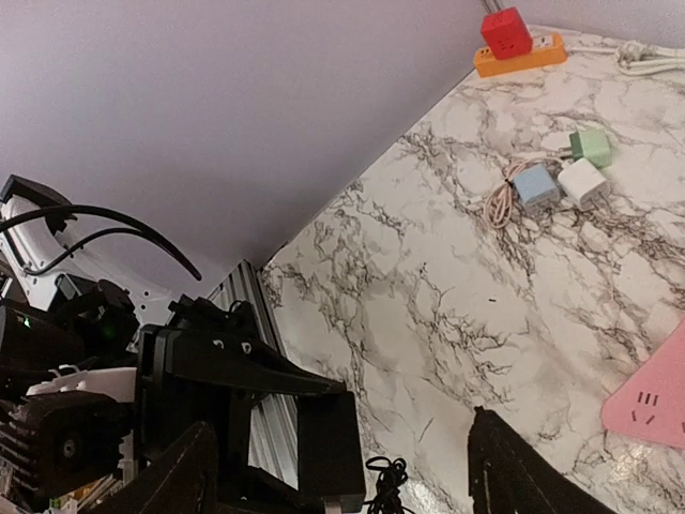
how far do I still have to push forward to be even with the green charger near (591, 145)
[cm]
27.9 centimetres

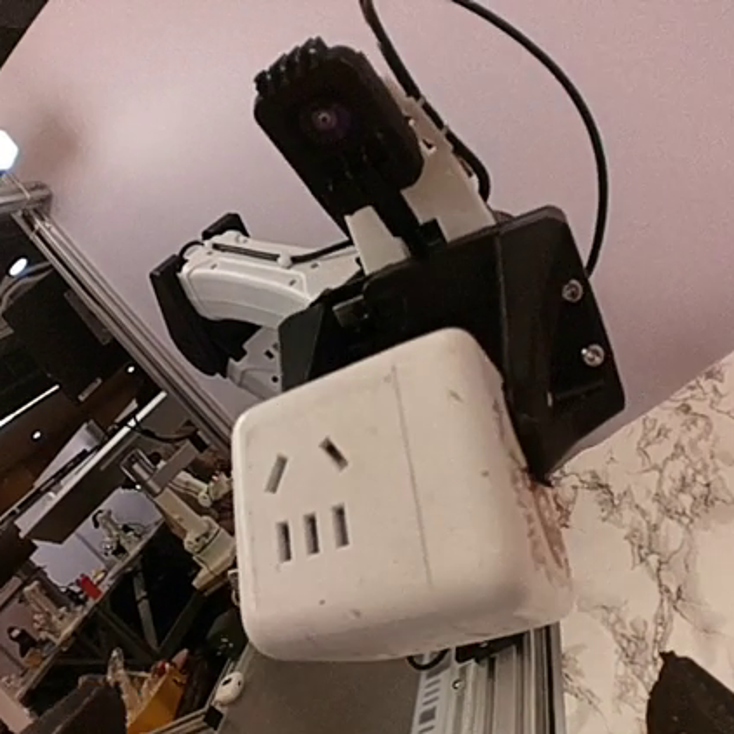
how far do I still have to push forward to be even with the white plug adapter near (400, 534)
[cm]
2.2 centimetres

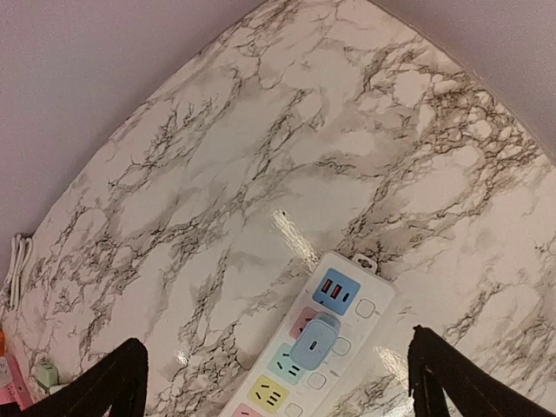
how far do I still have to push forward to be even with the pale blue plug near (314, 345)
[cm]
8.7 centimetres

